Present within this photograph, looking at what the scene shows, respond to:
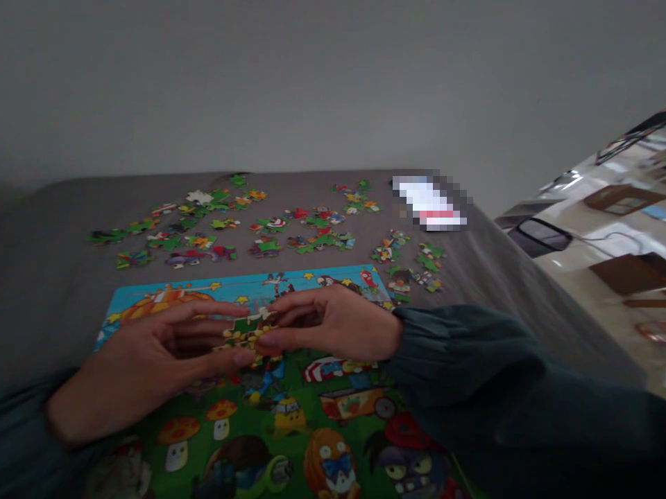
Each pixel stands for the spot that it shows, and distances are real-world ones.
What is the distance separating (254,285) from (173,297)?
85 mm

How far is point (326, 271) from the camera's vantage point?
284 mm

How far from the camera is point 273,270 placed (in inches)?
10.63

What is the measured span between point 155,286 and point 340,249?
23.1 cm

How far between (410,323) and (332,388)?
4.36 inches

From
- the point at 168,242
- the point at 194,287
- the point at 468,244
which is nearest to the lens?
the point at 194,287

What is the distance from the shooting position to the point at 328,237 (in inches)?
12.60

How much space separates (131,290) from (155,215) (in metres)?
0.139

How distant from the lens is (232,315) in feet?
0.566

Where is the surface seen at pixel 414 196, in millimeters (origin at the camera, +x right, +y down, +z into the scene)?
(142, -125, 418)

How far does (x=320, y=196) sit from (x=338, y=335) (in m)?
0.291

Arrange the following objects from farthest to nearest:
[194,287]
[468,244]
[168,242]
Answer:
1. [468,244]
2. [168,242]
3. [194,287]

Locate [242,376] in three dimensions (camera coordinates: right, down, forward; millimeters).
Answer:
(-81, 151, 190)

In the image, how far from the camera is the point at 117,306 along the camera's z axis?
0.672ft

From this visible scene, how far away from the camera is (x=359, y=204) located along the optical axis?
0.383 m

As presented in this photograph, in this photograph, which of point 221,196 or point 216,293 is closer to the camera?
point 216,293

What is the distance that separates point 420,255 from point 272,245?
21.1cm

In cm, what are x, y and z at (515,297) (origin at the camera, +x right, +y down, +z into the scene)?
(23.7, 8.4, 32.0)

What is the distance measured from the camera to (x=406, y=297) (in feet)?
0.938

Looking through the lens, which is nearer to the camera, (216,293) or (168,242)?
(216,293)

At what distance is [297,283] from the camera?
0.264 m

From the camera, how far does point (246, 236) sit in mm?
292
